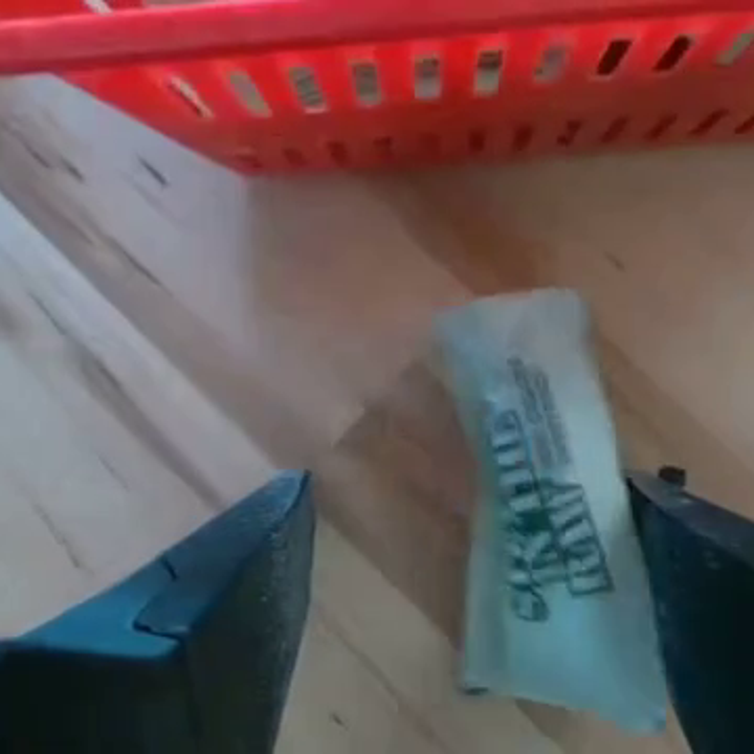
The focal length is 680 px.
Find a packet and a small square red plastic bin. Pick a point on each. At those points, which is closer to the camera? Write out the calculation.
Packet: pixel (558, 616), depth ≈ 9.7 cm
Small square red plastic bin: pixel (298, 84), depth ≈ 7.5 cm
Compare the depths: 7.5 < 9.7
Closer: small square red plastic bin
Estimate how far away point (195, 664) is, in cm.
6.1
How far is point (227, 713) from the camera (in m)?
0.069
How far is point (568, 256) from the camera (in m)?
0.115
